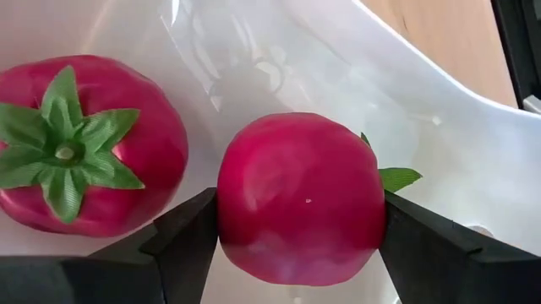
Looking down the gripper's axis, the fingertips are behind the white rounded plastic bin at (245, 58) by 2.0 in.
Measured sideways from the fingers, the position of the white rounded plastic bin is 0.9 in to the left.
The distance separating the green calyx at (57, 156) from the fingertips is 3.2 in.
The sideways correction needed to align the end effector with the round red toy fruit at (95, 149) is 2.5 in to the left.
